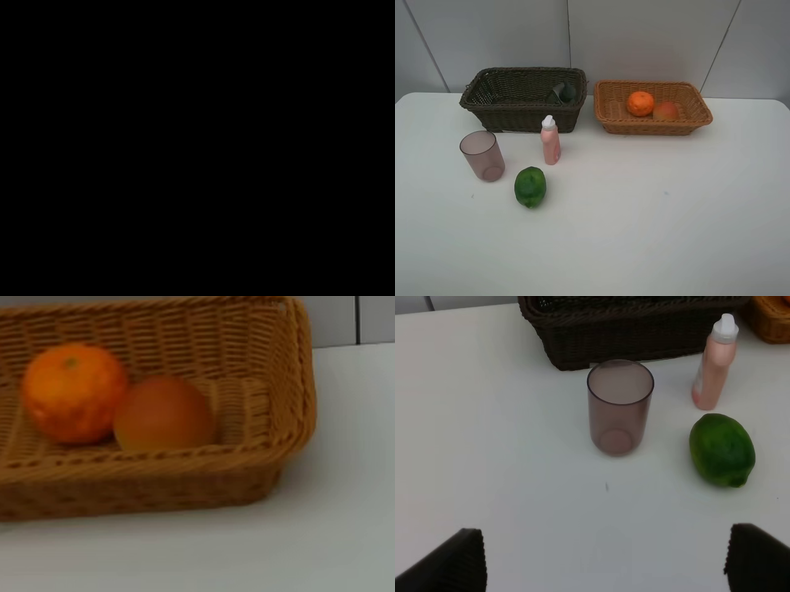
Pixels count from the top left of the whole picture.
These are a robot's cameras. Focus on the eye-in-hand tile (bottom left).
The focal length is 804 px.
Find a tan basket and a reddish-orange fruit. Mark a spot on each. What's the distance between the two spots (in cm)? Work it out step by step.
Tan basket: at (86, 482), depth ≈ 50.5 cm
Reddish-orange fruit: at (166, 414), depth ≈ 52.9 cm
Gap across the image ≈ 6.6 cm
Depth gap = 52.9 - 50.5 = 2.4 cm
Total distance = √(gap across the image² + depth gap²) = √(6.6² + 2.4²) = 7.0 cm
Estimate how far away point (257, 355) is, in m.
0.629
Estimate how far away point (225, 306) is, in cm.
61.1
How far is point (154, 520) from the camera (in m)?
0.551
